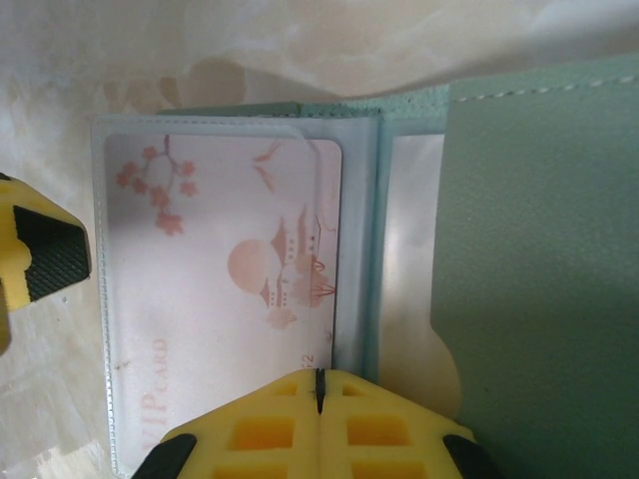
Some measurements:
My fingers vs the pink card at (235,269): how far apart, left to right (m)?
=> My estimate is 0.020 m left.
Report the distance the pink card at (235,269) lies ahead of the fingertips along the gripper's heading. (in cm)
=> 0.9 cm.
